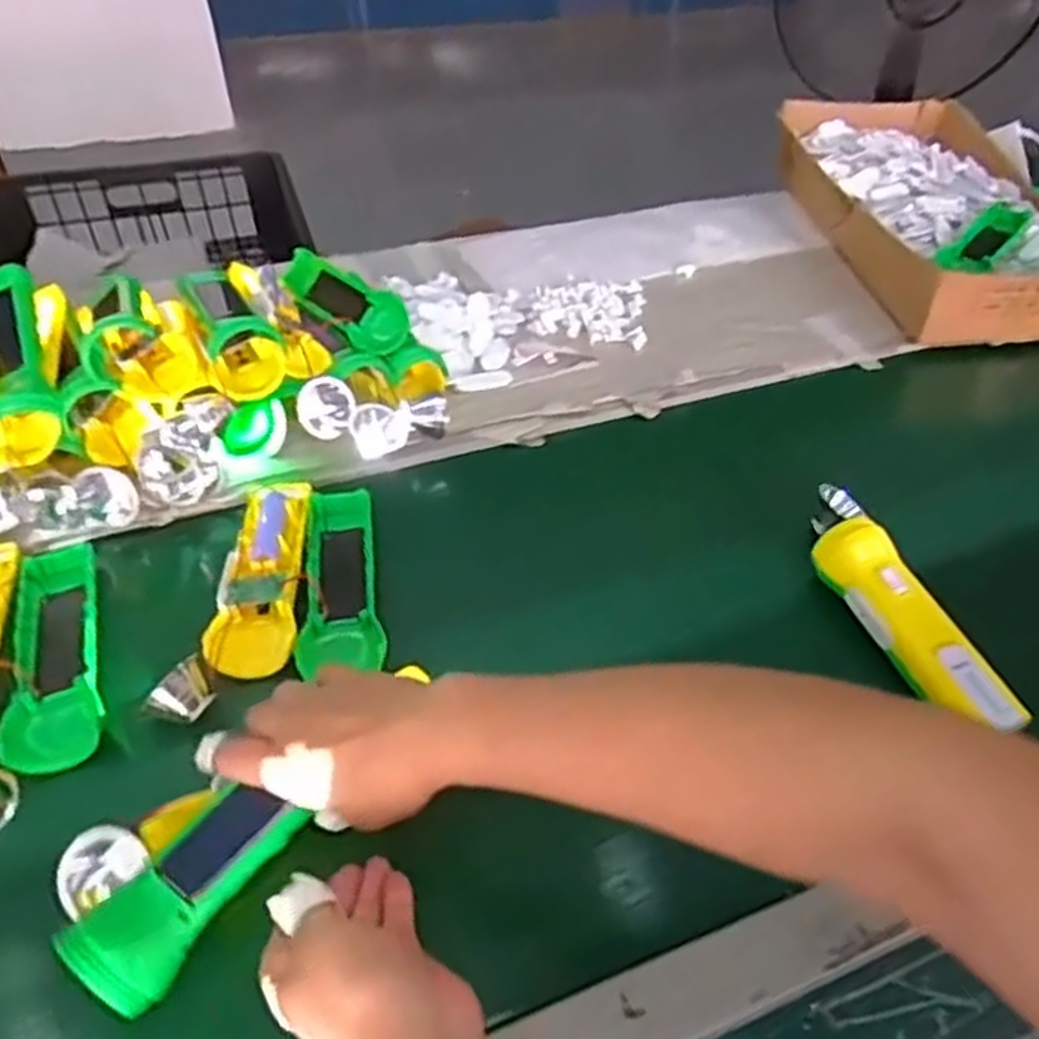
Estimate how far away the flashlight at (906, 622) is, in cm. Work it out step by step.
Edges: (817, 488), (1017, 731)
Physical size ≈ 20.6 cm
Apparent size = √((1017 - 817)² + (731 - 488)²) = 315 px
Focal length ≈ 870 px
Distance = focal length × physical size / apparent size = 870 × 20.6 / 315 = 56.9 cm
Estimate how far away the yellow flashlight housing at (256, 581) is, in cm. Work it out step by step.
Edges: (299, 482), (237, 680)
Physical size ≈ 13.8 cm
Apparent size = √((299 - 237)² + (680 - 482)²) = 207 px
Distance = focal length × physical size / apparent size = 870 × 13.8 / 207 = 58.0 cm
